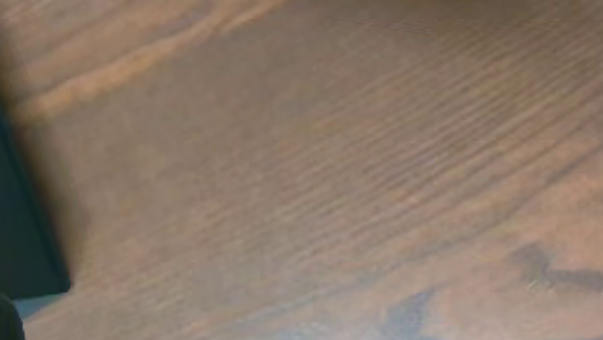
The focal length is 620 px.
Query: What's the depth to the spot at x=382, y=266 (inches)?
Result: I'd say 12.9 inches.
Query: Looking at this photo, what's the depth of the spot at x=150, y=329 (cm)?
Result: Depth: 35.6 centimeters.
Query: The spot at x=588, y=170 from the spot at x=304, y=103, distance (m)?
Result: It comes to 0.152 meters.
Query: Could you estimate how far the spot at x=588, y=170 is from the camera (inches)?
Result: 12.1 inches or so.
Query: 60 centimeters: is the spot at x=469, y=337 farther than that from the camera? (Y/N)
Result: N.
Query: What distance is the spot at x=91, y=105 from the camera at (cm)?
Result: 38.1 centimeters.
